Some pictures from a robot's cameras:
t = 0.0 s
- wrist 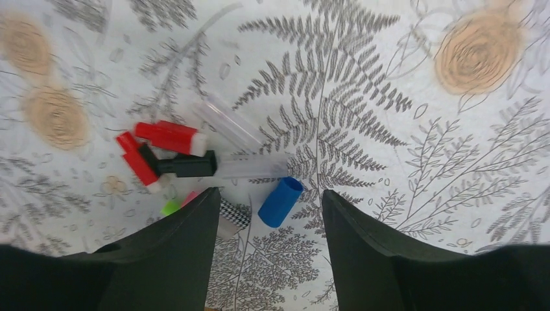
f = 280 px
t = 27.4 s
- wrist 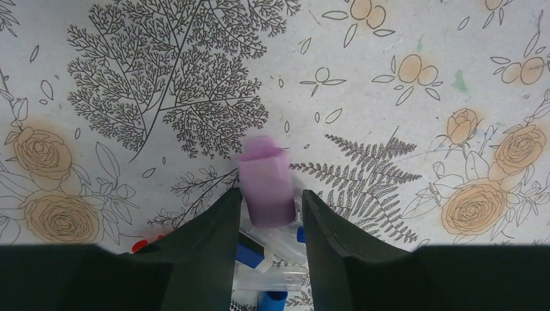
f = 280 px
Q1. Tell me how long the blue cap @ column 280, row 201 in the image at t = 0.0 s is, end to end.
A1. 3 cm

